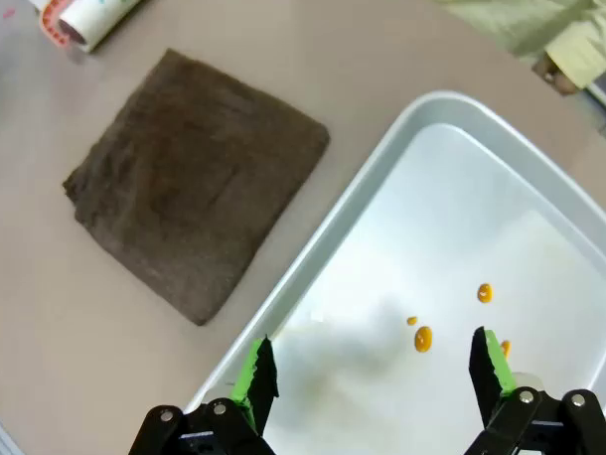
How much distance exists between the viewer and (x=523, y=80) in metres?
0.28

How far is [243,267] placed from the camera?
0.801 ft

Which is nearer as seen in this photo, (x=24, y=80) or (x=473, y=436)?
(x=473, y=436)

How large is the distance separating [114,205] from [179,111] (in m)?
0.09

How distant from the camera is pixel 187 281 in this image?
0.24 m

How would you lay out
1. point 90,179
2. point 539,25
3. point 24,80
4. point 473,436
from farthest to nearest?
point 539,25 → point 24,80 → point 90,179 → point 473,436

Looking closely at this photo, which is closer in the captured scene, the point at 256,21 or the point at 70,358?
the point at 70,358

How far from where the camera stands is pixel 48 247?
25.2 cm

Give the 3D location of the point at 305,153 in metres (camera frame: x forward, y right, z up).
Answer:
(0.257, 0.002, 0.053)

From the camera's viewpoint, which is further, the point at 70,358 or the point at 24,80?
the point at 24,80

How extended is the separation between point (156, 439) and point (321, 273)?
17.8 centimetres

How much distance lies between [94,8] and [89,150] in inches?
5.39

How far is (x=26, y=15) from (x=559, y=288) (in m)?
0.66

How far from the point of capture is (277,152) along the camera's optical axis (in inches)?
10.12

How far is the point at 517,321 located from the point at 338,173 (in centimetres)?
17.7

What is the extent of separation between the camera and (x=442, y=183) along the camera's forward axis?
0.26m

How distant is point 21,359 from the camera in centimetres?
23.5

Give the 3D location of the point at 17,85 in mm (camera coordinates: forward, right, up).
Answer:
(286, -311, 158)

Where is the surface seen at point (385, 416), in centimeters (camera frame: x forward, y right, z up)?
(22.6, 5.9, -13.2)

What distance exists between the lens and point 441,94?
0.24m

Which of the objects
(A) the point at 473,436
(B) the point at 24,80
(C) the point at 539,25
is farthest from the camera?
(C) the point at 539,25

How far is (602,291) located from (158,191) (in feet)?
1.24

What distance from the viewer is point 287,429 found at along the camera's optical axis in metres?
0.23
